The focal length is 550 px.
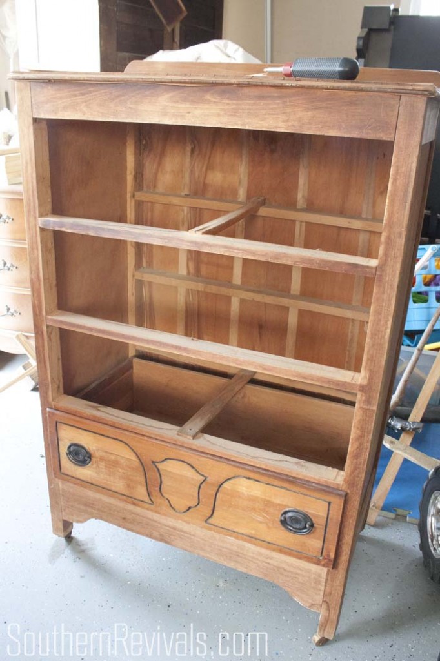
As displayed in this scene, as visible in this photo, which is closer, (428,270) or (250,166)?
(250,166)

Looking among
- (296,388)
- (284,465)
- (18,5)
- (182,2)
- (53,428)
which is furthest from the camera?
(182,2)

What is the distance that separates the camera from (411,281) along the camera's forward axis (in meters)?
1.63

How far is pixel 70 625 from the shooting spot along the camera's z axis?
60.9 inches

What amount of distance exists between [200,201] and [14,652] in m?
1.41

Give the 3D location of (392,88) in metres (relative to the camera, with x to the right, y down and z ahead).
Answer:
(0.32, -0.45, 1.04)

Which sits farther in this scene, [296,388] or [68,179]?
[296,388]

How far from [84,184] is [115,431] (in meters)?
0.74

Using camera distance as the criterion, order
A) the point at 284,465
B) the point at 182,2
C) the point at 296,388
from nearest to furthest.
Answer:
the point at 284,465 < the point at 296,388 < the point at 182,2

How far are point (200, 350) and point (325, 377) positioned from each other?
31 centimetres

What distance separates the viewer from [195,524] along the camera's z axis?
5.18 ft

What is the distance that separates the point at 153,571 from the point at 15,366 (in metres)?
1.65

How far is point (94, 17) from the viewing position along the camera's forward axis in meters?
2.35

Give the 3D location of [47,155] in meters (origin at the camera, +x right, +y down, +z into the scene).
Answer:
(-0.45, -0.46, 1.45)

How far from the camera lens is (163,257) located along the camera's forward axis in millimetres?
2008

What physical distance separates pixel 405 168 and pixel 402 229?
0.12m

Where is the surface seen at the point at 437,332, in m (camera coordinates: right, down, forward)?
(1.16, 0.01, 2.96)

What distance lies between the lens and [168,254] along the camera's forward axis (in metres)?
2.00

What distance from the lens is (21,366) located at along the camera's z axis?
9.75ft

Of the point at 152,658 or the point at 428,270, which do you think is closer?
the point at 152,658

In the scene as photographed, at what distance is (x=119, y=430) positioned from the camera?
1.57 m

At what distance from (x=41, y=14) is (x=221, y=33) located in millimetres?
1800

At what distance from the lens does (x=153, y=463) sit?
1.57 metres
